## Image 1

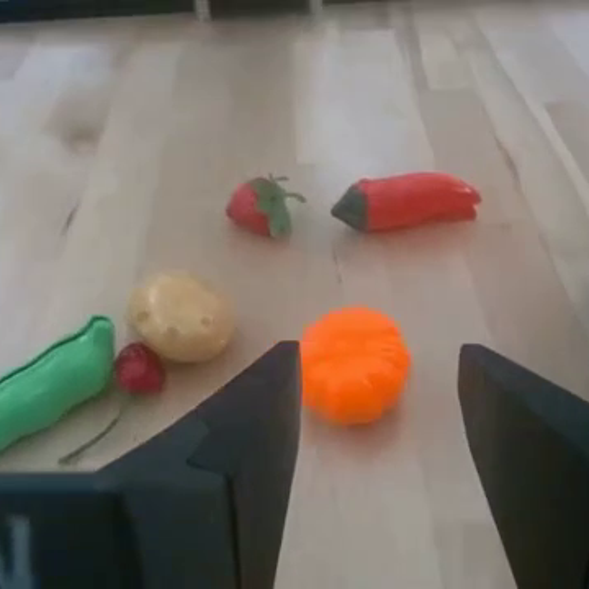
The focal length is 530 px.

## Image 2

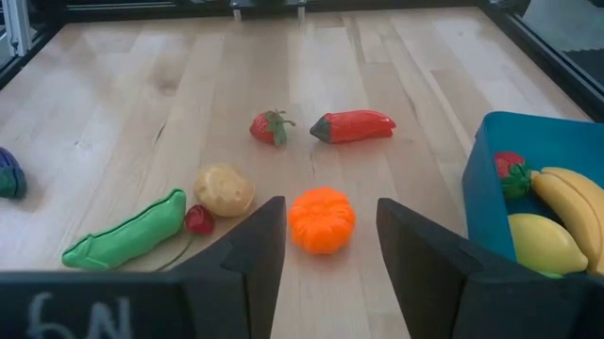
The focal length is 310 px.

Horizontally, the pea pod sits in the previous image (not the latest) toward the left.
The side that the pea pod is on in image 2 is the left.
